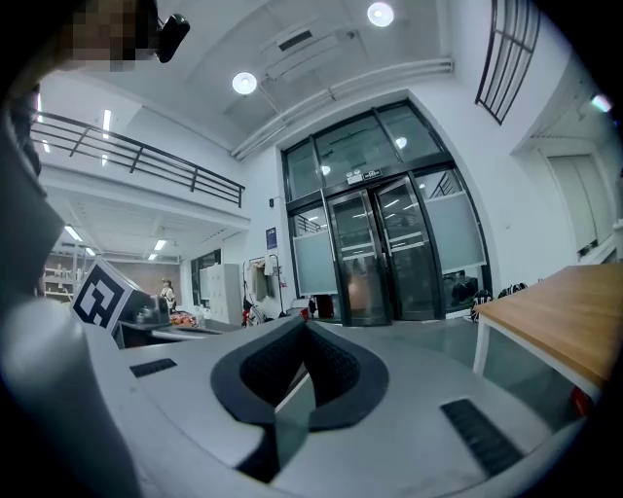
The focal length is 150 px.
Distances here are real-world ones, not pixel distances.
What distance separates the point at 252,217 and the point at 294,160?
173.3 centimetres

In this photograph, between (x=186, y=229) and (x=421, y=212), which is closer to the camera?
(x=421, y=212)

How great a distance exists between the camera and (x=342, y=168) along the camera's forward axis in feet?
8.849

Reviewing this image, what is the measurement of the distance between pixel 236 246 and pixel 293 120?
332.6 cm

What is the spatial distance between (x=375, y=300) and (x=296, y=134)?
3.811 m

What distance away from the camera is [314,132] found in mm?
2957

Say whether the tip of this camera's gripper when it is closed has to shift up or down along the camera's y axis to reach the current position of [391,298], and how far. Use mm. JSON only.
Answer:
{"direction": "down", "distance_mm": 756}

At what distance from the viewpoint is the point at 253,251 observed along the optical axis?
314.8 cm

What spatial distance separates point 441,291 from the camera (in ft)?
5.478

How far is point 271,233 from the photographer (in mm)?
2939

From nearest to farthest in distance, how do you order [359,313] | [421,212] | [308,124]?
[421,212], [359,313], [308,124]

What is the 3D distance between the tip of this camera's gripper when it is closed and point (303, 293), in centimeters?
287.9

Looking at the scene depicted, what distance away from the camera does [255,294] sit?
2407 mm

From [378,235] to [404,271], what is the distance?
2.313 feet

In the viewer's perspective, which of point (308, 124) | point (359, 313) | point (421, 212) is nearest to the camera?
point (421, 212)

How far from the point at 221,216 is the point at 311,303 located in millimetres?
2518

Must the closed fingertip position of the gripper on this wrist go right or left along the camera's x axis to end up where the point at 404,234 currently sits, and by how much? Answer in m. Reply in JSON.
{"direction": "right", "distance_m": 1.523}

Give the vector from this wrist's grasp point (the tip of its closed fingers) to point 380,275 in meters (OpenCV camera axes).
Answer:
(1.157, 0.401, 2.079)

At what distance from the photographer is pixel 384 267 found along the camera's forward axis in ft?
7.092

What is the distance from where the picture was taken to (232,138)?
316.9 centimetres

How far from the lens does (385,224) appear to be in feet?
7.287

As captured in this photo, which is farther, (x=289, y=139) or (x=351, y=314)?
(x=289, y=139)

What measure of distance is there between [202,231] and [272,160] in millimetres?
2582

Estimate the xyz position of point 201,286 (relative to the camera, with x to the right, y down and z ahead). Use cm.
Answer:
(-400.2, 148.6, 479.5)

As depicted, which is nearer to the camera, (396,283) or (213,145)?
(396,283)

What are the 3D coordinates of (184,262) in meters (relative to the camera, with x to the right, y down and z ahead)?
(-5.311, 0.641, 5.259)

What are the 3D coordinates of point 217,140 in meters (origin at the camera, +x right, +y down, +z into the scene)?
(-2.220, -2.635, 2.824)
